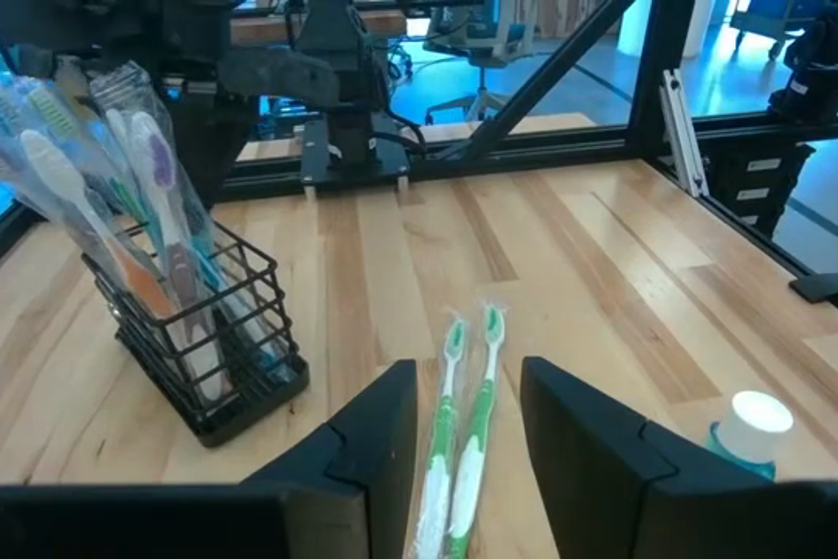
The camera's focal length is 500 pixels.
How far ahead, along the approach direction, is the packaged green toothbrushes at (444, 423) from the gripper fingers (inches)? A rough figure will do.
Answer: 6in
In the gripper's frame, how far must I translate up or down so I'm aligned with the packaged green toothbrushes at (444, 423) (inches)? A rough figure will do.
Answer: down 5in
